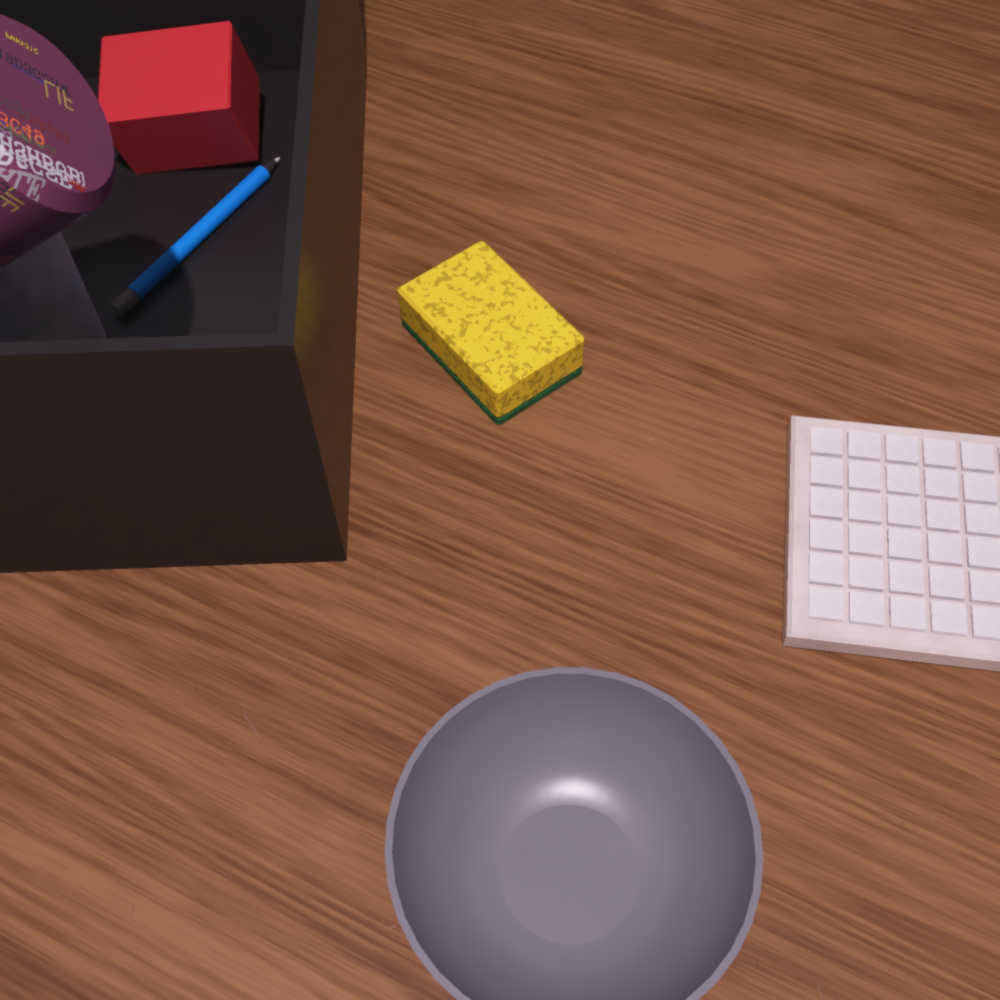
Between point <947, 744> and the block near <180, 97>, the object deeper in the scene is the block near <180, 97>.
The pen near <192, 239> and the bowl near <573, 844> sit about 41.6 centimeters from each other.
The pen near <192, 239> lies at roughly 73.0 centimeters from the camera.
Between the sponge near <491, 331> and the bowl near <573, 844>, the one that lies farther from the camera is the sponge.
The 3D distance between point <686, 321> and the block near <180, 97> comes to 31.9 centimeters.
A string stretched from point <947, 744> to the sponge near <491, 331> would measure 30.6 centimeters.
In camera coordinates, point <699, 796> has a depth of 53.2 centimeters.
From the look of it, point <509, 362> is 65.2 centimeters from the camera.
